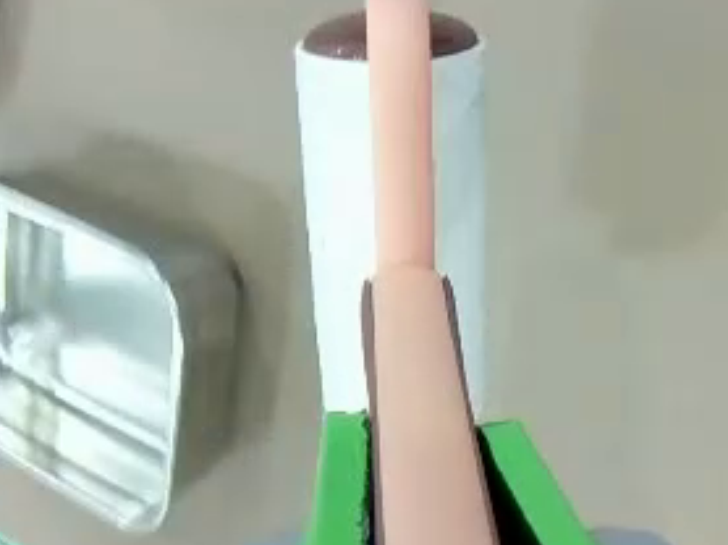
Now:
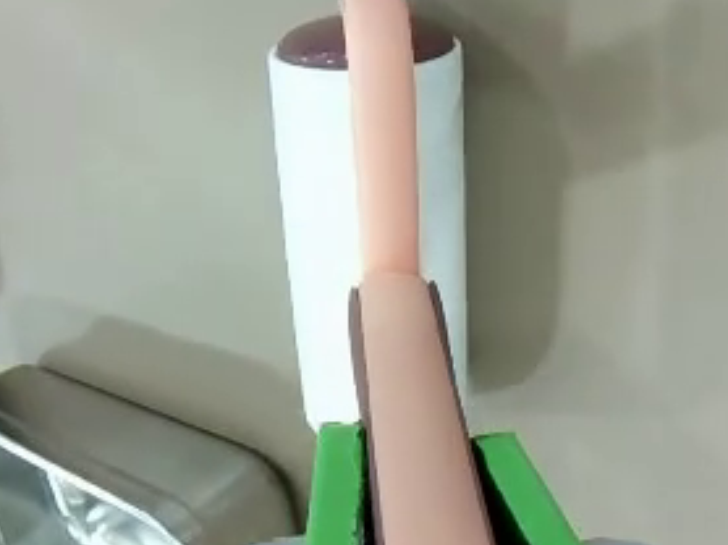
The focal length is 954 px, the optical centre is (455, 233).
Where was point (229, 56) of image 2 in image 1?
out of view
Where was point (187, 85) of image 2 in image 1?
out of view
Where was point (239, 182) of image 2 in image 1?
[293, 17]
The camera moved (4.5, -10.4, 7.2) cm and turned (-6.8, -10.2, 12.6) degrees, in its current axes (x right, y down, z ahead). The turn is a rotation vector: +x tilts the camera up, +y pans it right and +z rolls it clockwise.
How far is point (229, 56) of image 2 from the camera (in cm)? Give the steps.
Same point in image 1: out of view, so can't triangulate
Depth by eye ≈ 27.2 cm
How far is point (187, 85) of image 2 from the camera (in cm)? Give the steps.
Same point in image 1: out of view, so can't triangulate
Depth by eye ≈ 28.6 cm
